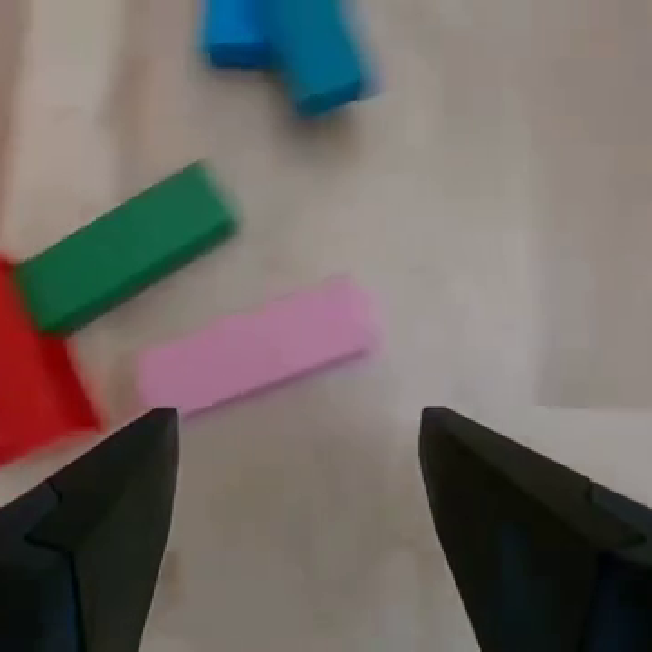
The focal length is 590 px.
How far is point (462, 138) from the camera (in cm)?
19.8
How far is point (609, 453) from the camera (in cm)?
17.8
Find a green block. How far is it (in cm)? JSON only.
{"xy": [174, 220], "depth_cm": 18.9}
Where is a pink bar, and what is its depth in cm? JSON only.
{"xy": [270, 345], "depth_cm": 19.0}
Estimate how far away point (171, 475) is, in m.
0.099
